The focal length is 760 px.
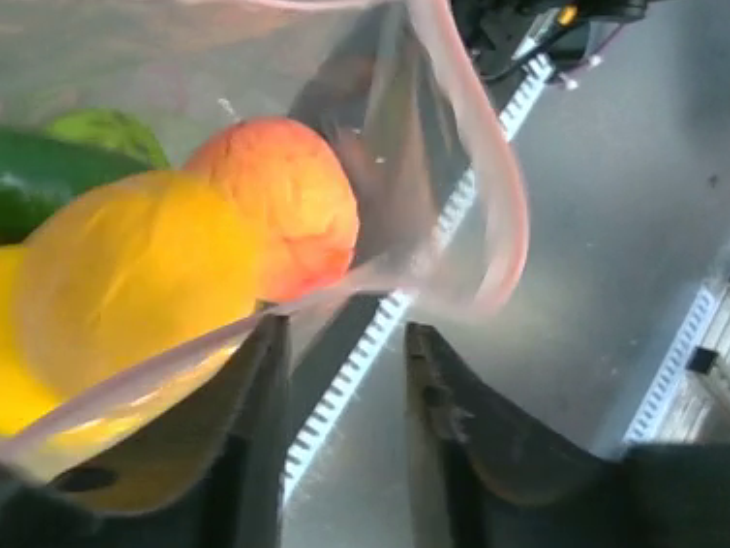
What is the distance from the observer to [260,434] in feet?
0.312

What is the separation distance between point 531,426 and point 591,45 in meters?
0.597

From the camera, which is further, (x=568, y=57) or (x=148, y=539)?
(x=568, y=57)

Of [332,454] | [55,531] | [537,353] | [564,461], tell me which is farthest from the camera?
[537,353]

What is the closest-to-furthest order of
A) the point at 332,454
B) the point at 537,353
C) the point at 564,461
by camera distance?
the point at 564,461
the point at 332,454
the point at 537,353

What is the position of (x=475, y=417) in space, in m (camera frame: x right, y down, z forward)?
(0.013, 0.017, 0.093)

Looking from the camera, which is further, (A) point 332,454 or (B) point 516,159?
(B) point 516,159

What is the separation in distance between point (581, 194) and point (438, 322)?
184 mm

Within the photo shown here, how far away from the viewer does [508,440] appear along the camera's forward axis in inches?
3.37

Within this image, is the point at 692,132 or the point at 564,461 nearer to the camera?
the point at 564,461

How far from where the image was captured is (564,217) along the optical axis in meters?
0.651

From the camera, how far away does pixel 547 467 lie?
75mm

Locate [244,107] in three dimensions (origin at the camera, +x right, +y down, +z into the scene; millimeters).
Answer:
(-73, -101, 459)

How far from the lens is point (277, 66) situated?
46.7 cm

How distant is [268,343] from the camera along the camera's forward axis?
12.6cm

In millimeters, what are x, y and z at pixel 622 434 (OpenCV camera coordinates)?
(255, 159, 760)

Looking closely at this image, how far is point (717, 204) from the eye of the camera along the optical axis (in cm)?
78.8

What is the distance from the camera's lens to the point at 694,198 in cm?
76.0

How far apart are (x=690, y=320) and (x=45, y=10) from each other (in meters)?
0.676

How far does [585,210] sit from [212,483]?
0.635m

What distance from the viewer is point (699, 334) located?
2.647ft

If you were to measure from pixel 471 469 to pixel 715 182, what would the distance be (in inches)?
31.30
